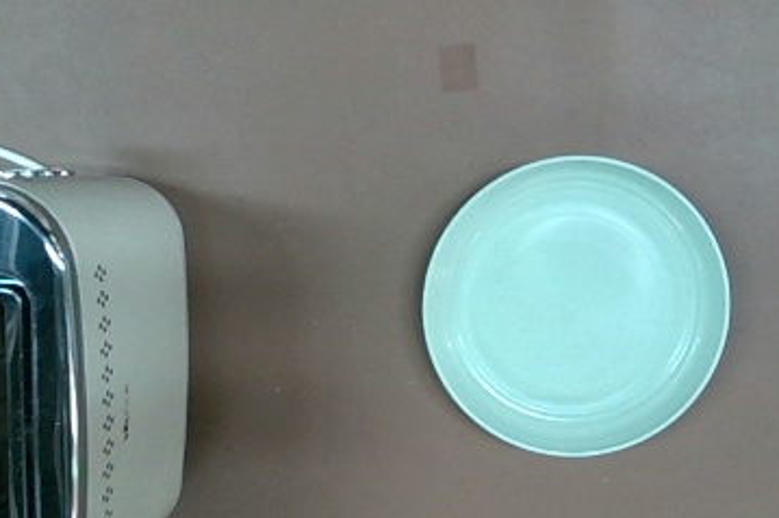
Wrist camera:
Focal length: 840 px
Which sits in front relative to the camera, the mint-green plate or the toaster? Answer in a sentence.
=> The toaster is closer to the camera.
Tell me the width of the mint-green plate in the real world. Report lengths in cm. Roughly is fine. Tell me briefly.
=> 20 cm or so.
